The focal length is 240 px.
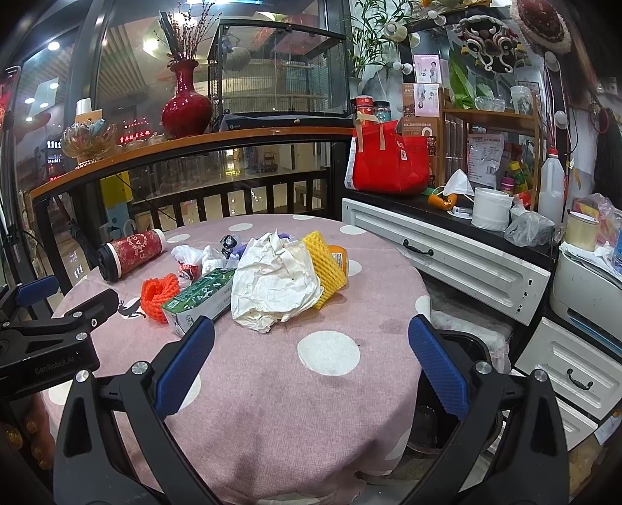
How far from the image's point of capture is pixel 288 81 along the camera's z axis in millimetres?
1090

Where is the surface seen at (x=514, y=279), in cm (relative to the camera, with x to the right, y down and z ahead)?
(47.6, 6.6, 41.2)

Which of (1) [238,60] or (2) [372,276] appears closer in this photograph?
(2) [372,276]

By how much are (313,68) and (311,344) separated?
146.2cm

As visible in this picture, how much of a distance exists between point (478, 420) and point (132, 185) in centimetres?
164.9

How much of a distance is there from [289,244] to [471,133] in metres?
0.79

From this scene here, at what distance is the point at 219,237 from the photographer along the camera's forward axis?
24.06 inches

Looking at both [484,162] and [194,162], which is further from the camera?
[194,162]

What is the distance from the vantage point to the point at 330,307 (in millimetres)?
327

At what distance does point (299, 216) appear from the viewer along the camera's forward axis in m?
0.74

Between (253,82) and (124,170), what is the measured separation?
69.0 cm

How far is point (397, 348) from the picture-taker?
0.25m

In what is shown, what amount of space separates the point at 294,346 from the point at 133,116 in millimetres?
1721

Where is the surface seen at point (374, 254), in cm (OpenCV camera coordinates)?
(12.5, 0.5, 47.5)

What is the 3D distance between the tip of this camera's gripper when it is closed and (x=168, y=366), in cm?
8.1

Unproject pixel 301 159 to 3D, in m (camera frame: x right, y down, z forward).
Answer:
(-0.072, -0.611, 1.503)

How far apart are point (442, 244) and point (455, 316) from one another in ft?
0.75

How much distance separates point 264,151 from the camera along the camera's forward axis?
4.516 feet

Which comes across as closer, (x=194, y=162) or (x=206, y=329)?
(x=206, y=329)

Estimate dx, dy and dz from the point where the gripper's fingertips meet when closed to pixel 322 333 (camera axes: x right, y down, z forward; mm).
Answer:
(11, 63, 149)

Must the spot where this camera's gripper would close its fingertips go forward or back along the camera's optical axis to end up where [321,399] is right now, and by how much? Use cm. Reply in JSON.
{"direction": "forward", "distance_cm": 6.5}

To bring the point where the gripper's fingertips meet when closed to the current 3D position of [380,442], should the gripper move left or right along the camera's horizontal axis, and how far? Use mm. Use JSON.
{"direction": "right", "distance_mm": 56}

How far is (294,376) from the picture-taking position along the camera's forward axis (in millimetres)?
222

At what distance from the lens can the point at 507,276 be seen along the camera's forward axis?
42.8 cm

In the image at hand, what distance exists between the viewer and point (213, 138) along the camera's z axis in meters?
0.64

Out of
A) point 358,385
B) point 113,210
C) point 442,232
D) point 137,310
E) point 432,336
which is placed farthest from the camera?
point 113,210

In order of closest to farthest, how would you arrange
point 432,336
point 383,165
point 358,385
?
point 432,336 < point 358,385 < point 383,165
